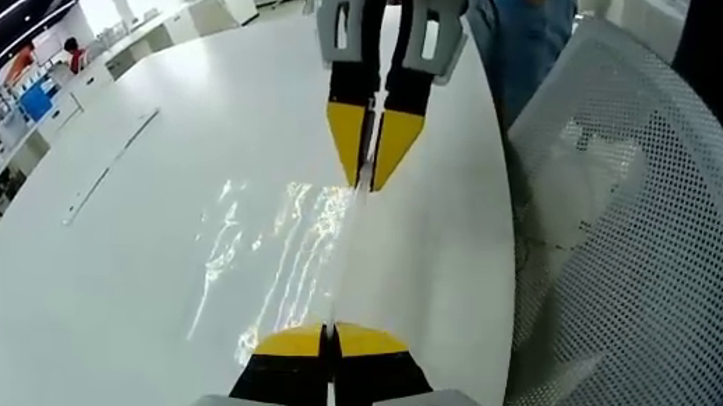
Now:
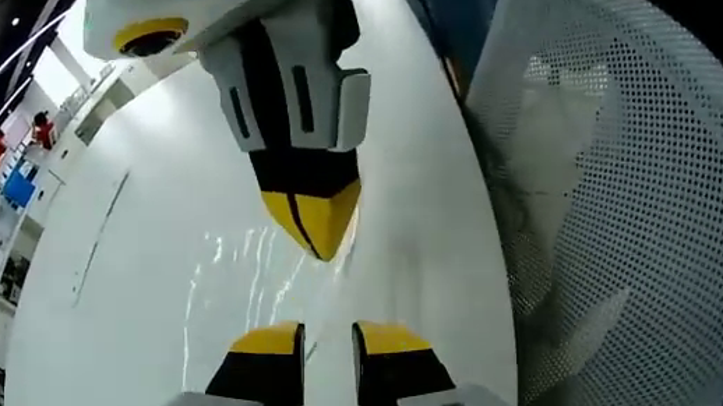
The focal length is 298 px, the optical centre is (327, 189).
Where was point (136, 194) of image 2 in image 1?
[160, 133]
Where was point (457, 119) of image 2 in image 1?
[497, 144]
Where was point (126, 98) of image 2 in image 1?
[164, 44]
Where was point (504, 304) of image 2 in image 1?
[505, 321]
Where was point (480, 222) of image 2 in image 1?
[499, 242]
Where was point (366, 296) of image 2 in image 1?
[379, 283]
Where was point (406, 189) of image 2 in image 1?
[438, 194]
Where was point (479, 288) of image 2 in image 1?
[486, 300]
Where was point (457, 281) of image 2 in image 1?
[467, 289]
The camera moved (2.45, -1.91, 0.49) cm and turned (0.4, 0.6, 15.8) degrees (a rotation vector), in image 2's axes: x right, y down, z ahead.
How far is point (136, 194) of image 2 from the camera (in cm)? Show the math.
Match in image 1: (160, 133)
Lens distortion: too large to triangulate
Estimated depth ≈ 44.4 cm
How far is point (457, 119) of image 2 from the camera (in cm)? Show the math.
Match in image 1: (497, 144)
Lens distortion: too large to triangulate
Estimated depth ≈ 26.0 cm
